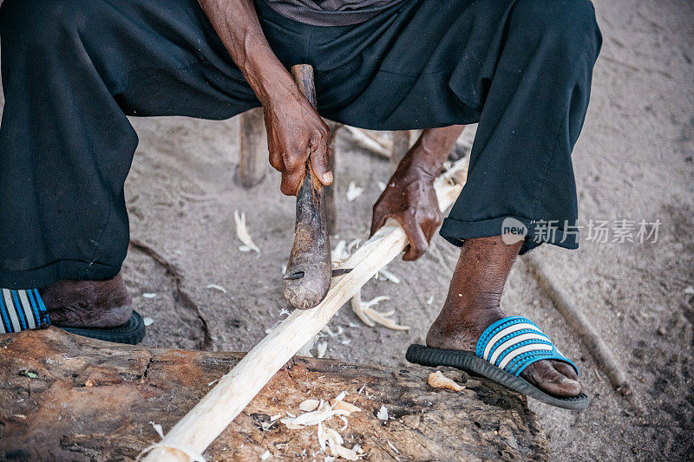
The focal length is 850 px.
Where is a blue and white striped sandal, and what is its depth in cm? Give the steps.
Pixel: (504, 358)
Opposite edges: (410, 346), (577, 372)
Apparent size = sqrt((577 - 410)^2 + (372 - 346)^2) = 169 px
True size: about 25.0 cm
Distance = focal length * true size / apparent size = 850 * 25.0 / 169 = 125.7 cm
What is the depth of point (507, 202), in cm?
124.0
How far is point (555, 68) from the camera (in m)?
1.201
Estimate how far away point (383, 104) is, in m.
1.428
